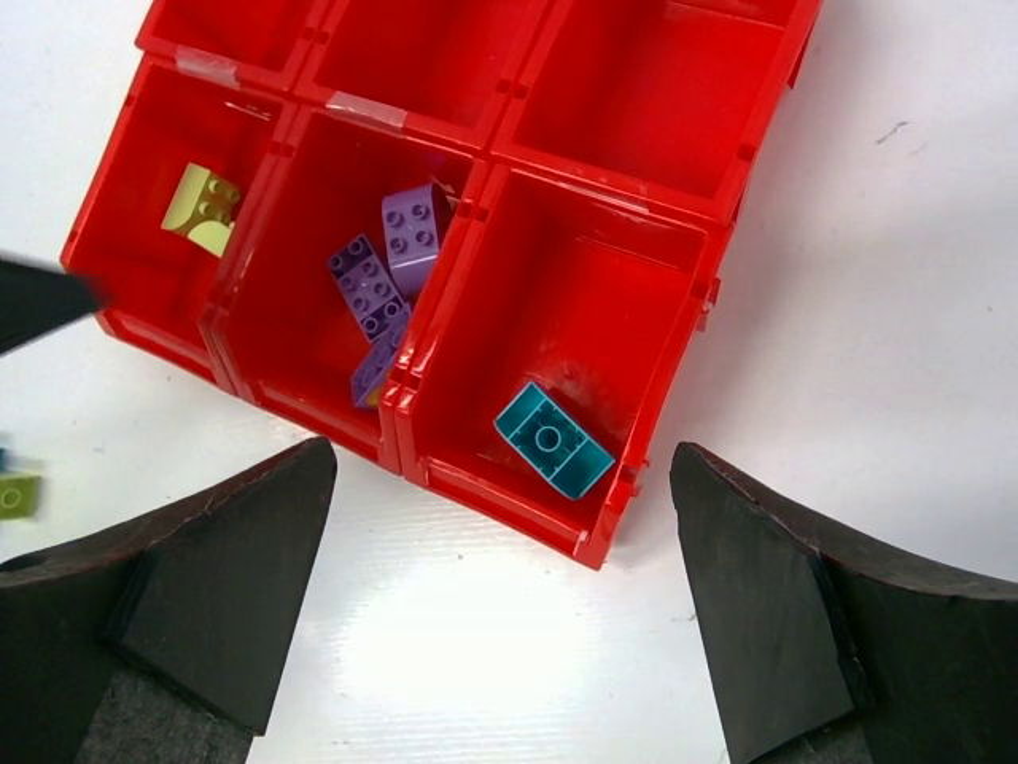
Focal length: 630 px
Question: If the small teal brick at (567, 457) were stacked directly on top of the purple lego at (366, 285), which way would the small teal brick at (567, 457) have to shift sideways in the image: left or right?
Answer: Left

Question: If I poke the left side of the small teal brick at (567, 457), as seen in the image, does it move closer to the purple lego at (366, 285)?
Answer: No

